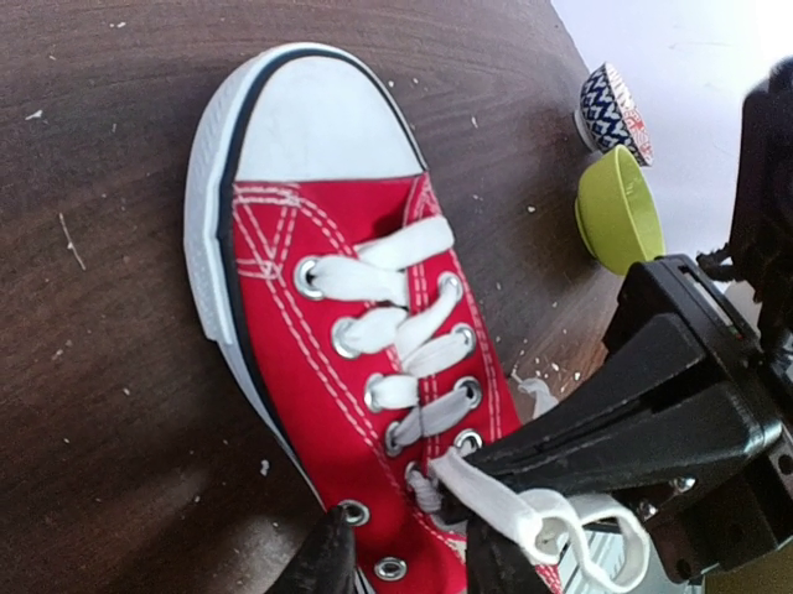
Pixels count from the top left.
**Question:** What is the fingertip distance to the patterned bowl @ (x=615, y=107)?
[a] 2.274 m [b] 1.241 m [c] 0.370 m [d] 0.678 m
**Answer:** c

**Question:** How should I move, left or right, to get my gripper in line with the green bowl @ (x=620, y=209)?
[a] right [b] left
**Answer:** a

**Question:** How far in the gripper's pointing direction does the green bowl @ (x=620, y=209) lie beyond the fingertips?
[a] 0.115 m [b] 0.206 m
**Answer:** b

